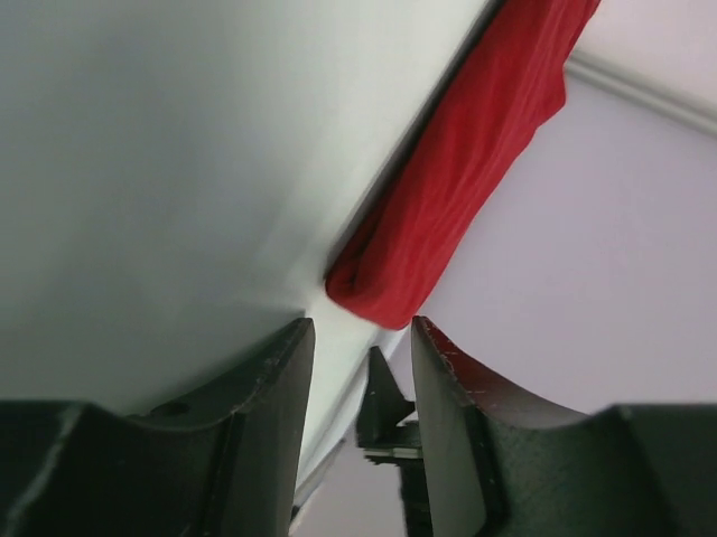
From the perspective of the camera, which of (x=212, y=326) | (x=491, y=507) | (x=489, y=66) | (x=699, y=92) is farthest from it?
(x=699, y=92)

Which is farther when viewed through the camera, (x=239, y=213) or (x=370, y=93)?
(x=370, y=93)

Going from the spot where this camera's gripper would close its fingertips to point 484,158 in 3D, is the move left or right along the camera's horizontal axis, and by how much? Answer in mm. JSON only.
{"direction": "right", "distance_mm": 51}

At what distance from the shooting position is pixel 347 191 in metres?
0.120

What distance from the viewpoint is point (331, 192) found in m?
0.110

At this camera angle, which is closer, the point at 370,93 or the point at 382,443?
the point at 370,93

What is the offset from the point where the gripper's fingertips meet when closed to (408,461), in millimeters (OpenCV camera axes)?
(40, 142, 217)

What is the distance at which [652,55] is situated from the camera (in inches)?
24.18

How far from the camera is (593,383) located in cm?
66.7

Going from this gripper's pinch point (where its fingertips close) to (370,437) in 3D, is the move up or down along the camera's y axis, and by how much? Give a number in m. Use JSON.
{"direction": "down", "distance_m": 0.127}

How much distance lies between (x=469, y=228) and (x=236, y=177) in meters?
0.687

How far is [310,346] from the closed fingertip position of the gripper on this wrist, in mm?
19

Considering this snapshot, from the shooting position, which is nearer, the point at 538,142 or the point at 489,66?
the point at 489,66

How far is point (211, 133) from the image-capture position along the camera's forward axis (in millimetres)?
61

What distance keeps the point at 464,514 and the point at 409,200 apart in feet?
0.337

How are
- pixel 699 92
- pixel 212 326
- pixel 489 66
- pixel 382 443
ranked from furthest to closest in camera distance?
pixel 699 92
pixel 382 443
pixel 489 66
pixel 212 326

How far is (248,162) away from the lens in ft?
0.234

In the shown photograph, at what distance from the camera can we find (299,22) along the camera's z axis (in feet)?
0.210

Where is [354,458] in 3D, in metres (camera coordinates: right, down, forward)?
(-0.013, 0.312, 0.731)

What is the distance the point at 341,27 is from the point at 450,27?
0.219ft

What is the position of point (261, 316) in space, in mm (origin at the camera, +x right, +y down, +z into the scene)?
(-26, 11, 111)

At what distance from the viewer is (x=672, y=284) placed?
0.660 meters

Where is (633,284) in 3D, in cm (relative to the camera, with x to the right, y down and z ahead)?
(41.9, 2.0, 67.1)

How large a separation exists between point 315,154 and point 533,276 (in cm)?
67.4

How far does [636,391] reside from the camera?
0.654m

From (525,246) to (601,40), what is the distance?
1.050 ft

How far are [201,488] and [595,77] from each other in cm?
82.4
